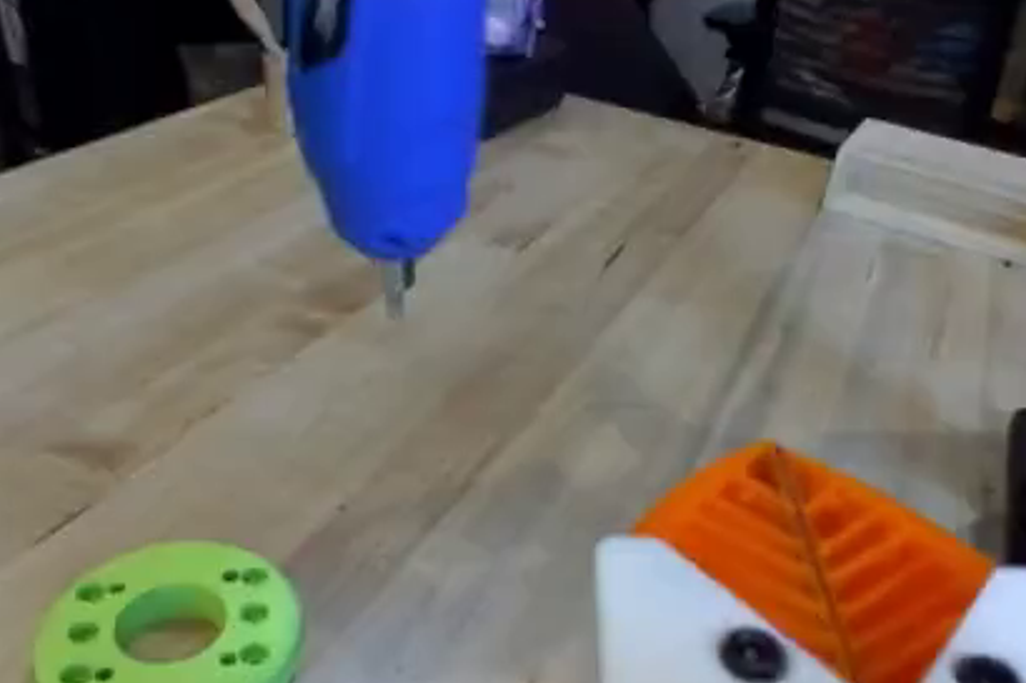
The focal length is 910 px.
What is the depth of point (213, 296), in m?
0.540
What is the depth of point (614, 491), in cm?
44.0
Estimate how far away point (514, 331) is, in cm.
54.9
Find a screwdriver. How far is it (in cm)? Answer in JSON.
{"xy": [386, 31], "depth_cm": 17.4}
